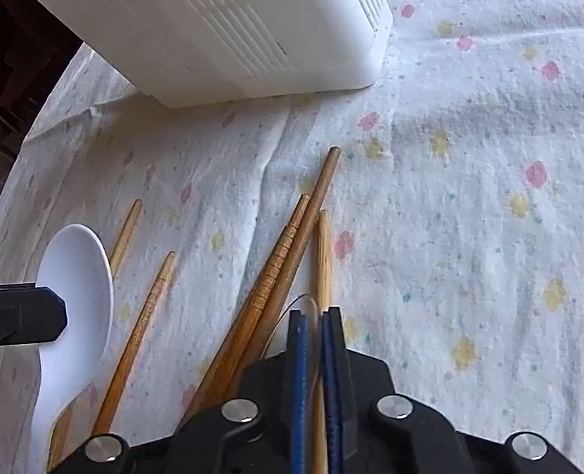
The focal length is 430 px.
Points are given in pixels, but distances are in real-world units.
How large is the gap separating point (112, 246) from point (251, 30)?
0.126m

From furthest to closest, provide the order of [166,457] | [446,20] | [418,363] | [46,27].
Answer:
[46,27] > [446,20] > [418,363] > [166,457]

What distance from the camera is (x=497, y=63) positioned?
143mm

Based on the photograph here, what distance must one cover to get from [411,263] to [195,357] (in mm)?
85

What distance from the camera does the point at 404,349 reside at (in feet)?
0.397

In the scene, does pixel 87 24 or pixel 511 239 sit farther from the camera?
pixel 87 24

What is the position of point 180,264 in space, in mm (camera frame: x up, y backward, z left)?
(-12, -178, 47)

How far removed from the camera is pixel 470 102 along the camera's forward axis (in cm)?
14.0

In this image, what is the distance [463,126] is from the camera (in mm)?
138

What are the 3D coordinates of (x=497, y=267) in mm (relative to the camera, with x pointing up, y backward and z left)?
(-9, -117, -60)

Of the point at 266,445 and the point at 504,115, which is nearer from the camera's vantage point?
the point at 266,445

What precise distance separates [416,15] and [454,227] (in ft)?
0.354

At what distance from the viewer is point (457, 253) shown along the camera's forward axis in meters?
0.125

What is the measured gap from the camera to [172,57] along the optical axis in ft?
0.588

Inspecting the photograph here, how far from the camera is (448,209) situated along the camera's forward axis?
0.132 metres

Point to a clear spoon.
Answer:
(303, 303)

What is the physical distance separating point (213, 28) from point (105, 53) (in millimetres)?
73

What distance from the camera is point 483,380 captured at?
0.107 m
